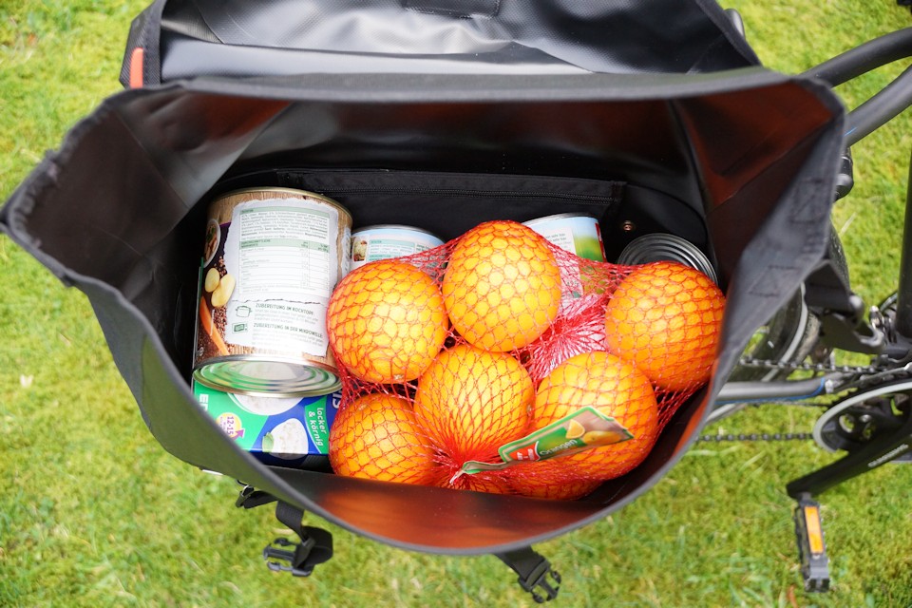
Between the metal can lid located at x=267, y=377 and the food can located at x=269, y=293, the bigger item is the food can.
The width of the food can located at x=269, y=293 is 0.083 metres.
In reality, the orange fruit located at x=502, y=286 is 0.074 metres wide.
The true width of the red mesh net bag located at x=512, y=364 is 0.235 metres.
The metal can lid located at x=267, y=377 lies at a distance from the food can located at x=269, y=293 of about 0.068 metres.
